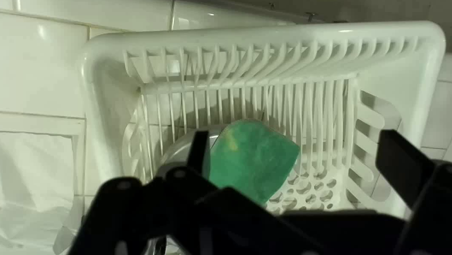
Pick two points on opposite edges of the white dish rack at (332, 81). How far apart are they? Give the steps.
Actual size: about 33.8 cm
Edges: (90, 127), (426, 118)
Size in pixels = sqrt((426 - 90)^2 + (127 - 118)^2) = 336 px
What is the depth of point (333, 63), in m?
0.338
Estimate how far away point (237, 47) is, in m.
0.276
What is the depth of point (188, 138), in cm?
35.9
